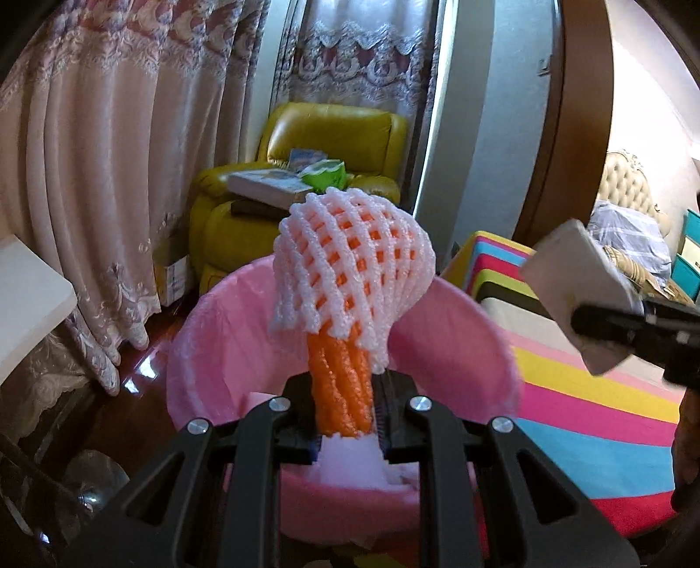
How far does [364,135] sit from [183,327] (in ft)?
4.817

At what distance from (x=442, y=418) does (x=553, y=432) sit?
184mm

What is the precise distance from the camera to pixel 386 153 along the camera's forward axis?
4.554 ft

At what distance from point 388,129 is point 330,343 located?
1.589m

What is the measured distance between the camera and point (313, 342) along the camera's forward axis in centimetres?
8.5

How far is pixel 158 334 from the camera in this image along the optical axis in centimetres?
96.5

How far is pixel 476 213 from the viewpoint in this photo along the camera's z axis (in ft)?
4.038

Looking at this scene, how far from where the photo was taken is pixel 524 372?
0.691 feet

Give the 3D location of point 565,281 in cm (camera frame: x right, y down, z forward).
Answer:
(12.4, -0.3, 11.9)

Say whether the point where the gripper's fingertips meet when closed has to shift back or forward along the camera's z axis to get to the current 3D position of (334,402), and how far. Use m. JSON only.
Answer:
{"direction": "back", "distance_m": 0.055}

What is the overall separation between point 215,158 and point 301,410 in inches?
60.87

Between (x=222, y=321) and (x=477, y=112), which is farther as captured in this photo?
(x=477, y=112)

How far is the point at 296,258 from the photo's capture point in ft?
0.327

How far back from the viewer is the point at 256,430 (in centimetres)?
6.4

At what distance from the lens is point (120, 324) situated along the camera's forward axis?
2.429 feet

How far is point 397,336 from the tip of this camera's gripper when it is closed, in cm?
14.8

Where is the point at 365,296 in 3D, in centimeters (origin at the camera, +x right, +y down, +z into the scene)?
(0.5, 0.3, 9.2)

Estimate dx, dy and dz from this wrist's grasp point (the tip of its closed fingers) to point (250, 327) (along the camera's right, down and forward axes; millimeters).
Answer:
(-91, 3, 101)

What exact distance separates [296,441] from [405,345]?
0.695 feet

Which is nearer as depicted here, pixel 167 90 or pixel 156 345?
pixel 167 90

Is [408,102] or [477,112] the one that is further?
[408,102]

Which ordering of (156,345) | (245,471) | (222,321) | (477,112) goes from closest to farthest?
(245,471) → (222,321) → (156,345) → (477,112)

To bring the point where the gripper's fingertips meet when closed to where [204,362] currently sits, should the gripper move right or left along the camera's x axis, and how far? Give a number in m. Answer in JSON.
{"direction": "left", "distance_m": 0.096}

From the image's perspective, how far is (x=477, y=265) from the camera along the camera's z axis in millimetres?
412

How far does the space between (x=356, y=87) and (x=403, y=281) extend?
189.6 centimetres

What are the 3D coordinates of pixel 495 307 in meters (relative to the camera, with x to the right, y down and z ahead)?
(0.181, 0.026, 0.301)

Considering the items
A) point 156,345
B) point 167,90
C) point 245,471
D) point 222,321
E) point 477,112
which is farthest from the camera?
point 477,112
